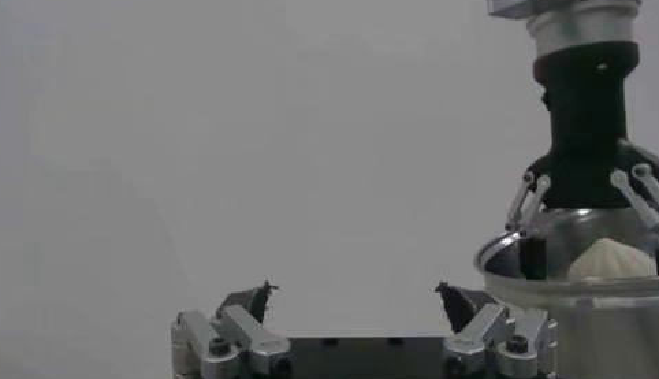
Input: What's the range from the camera to the surface at (89, 97)? Tell me briefly.
Output: 653 mm, roughly.
Input: Would you say the surface at (69, 340) lies more than 970 mm from where the camera is? (Y/N)
Output: N
Input: So is the surface at (652, 67) further from the camera than 500 mm, would you say? (Y/N)
Output: Y
Input: Looking at this photo, what's the depth of the surface at (156, 100)? Tell me briefly.
Output: I'd estimate 655 mm.
Input: Let me know the depth of the surface at (92, 77). Tell me briefly.
Output: Its depth is about 652 mm.
